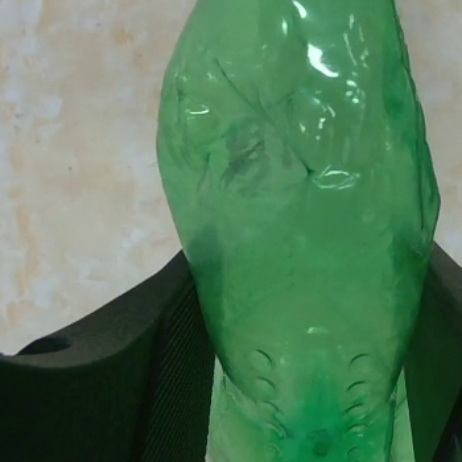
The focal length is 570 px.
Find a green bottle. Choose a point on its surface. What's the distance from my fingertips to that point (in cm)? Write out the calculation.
Where the fingertips would meet: pixel (314, 238), depth ≈ 14.9 cm
Green bottle: pixel (295, 163), depth ≈ 9.3 cm
Forward = object depth - fingertip depth = 9.3 - 14.9 = -5.6 cm
Right of the fingertips ≈ -0.3 cm
Down from the fingertips ≈ -1.9 cm
Straight-line distance = √(forward² + right² + down²) = √((-5.6)² + (-0.3)² + (-1.9)²) = 5.9 cm
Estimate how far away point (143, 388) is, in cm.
6.9
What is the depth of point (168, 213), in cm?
28.5
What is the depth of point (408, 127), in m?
0.097
